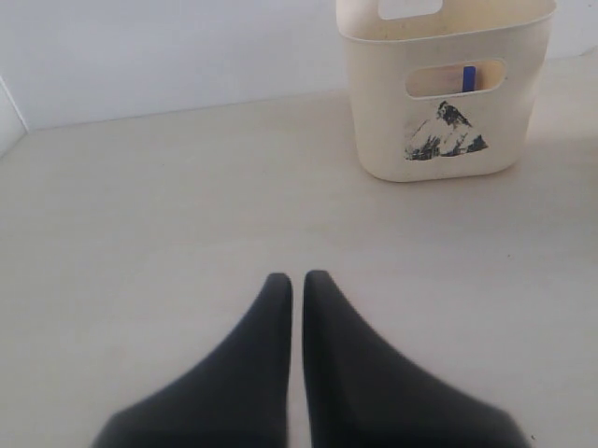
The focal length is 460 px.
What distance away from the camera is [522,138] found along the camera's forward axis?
1.394 feet

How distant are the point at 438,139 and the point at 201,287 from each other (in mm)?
246

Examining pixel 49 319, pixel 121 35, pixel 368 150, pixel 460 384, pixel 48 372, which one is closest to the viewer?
pixel 460 384

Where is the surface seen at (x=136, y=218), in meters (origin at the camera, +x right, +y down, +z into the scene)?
(-0.166, 0.016, 0.479)

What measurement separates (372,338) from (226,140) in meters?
0.536

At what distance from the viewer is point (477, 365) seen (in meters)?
0.290

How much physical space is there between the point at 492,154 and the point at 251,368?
406 millimetres

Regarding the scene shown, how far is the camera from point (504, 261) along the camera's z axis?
355 millimetres

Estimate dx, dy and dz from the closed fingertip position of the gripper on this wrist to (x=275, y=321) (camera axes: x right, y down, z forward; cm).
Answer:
(-0.6, -0.8, -2.6)

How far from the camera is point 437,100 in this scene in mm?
392

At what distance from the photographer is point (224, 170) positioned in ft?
1.758

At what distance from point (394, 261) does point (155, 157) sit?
1.159ft

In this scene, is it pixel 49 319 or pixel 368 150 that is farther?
pixel 368 150

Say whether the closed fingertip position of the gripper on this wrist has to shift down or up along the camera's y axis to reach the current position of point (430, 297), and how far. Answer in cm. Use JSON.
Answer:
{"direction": "down", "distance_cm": 3.7}

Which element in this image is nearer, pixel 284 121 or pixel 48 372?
pixel 48 372

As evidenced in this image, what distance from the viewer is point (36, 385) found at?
330 mm

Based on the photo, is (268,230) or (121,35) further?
(121,35)

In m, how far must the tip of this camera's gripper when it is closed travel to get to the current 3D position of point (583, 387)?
0.234

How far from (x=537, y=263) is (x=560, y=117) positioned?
0.243 meters

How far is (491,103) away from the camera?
39.5 centimetres

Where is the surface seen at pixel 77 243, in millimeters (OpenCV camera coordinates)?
(-218, 40, 460)

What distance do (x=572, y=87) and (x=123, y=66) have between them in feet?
1.950

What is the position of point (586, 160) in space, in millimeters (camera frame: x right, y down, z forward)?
(275, -41, 442)

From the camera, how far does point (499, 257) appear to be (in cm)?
36.0

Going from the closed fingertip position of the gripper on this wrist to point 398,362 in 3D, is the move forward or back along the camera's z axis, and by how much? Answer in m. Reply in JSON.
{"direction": "back", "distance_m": 0.040}

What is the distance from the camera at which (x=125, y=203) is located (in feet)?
1.660

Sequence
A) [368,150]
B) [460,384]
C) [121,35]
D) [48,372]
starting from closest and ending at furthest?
[460,384] → [48,372] → [368,150] → [121,35]
